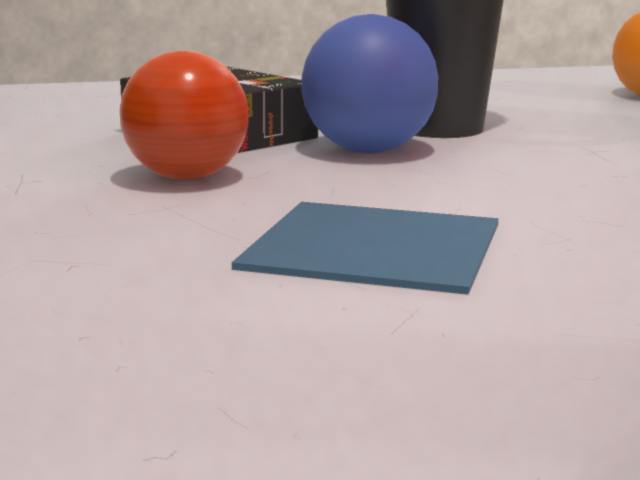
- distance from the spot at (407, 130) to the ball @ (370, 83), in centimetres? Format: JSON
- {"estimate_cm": 3.2}
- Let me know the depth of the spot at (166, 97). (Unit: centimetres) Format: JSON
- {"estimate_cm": 42.6}
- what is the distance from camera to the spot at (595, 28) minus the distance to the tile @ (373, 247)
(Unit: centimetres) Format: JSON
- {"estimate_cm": 286.4}
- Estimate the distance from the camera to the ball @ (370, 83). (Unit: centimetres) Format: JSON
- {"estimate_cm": 47.4}
